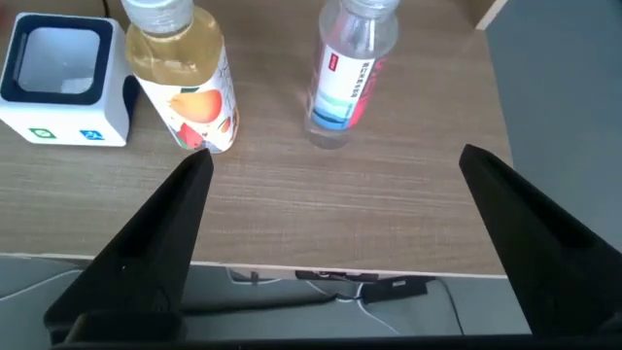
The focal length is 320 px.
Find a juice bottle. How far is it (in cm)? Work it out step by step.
Pixel: (185, 83)
Edge pixels: (139, 82), (227, 65)
Size in the image = sqrt((227 - 139)**2 + (82 - 65)**2) = 90 px
Real size ~ 6.3 cm
Distance = focal length * real size / size in the image = 320 * 6.3 / 90 = 22.4 cm
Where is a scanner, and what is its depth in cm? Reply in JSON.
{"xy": [63, 78], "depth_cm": 28.7}
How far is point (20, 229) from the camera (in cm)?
29.2
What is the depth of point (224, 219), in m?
0.313
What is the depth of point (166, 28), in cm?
19.1
